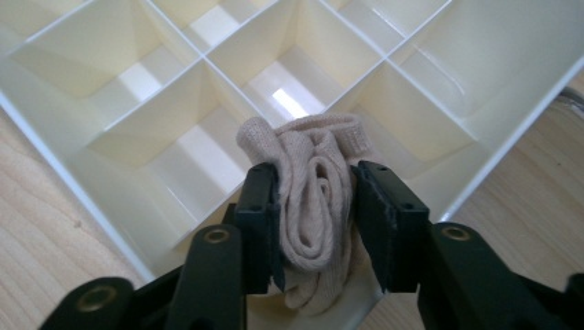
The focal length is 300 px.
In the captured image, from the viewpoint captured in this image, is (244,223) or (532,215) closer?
(244,223)

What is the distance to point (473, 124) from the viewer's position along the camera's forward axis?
17.1 cm

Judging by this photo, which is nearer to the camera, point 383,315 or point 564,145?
point 383,315

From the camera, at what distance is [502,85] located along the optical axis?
16.4cm

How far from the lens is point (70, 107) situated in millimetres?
160

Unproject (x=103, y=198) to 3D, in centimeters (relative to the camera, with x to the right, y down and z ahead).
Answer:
(-6.3, 1.1, 10.0)

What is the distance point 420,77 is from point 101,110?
7.71 inches

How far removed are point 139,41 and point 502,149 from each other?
189 millimetres

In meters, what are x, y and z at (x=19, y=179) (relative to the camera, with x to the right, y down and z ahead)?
(-0.153, 0.008, 0.167)

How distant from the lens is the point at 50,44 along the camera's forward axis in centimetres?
14.0

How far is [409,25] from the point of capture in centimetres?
18.9

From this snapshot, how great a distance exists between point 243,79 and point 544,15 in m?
0.150

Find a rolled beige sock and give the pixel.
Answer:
(313, 200)

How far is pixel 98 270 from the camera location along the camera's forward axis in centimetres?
15.8

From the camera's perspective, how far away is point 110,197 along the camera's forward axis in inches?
4.21

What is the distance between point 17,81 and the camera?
0.400 feet

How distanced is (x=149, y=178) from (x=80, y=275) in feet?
0.201
